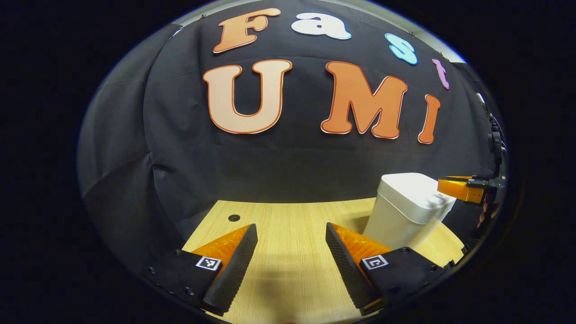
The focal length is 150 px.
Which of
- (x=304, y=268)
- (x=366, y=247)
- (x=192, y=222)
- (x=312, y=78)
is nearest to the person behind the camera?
(x=366, y=247)

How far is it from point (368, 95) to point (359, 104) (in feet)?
0.183

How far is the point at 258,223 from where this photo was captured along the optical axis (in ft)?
1.445

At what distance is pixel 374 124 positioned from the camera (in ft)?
1.333

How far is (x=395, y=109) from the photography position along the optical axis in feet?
1.248

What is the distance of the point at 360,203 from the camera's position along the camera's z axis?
528 mm

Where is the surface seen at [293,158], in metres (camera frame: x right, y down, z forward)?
(0.018, -0.025, 0.484)

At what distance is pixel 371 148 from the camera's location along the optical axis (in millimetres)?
452

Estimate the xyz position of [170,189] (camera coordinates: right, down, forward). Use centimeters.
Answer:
(-48.2, 11.2, 43.6)

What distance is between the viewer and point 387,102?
372 millimetres

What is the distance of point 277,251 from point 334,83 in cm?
58.6

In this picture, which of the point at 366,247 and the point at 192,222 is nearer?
the point at 366,247

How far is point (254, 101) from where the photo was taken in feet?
1.308

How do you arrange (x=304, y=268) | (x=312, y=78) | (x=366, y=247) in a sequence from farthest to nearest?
1. (x=312, y=78)
2. (x=304, y=268)
3. (x=366, y=247)

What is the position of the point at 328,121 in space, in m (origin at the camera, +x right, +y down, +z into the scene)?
(0.123, -0.153, 0.412)

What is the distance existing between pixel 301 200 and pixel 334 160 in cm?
21.6

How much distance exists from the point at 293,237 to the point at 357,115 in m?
0.474

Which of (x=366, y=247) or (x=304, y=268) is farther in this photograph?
(x=304, y=268)

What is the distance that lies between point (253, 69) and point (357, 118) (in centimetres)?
37.3

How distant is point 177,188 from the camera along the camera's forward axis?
0.457 meters

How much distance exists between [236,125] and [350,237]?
1.463 feet

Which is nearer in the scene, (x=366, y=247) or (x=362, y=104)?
(x=366, y=247)

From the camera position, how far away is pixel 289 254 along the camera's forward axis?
0.318 meters
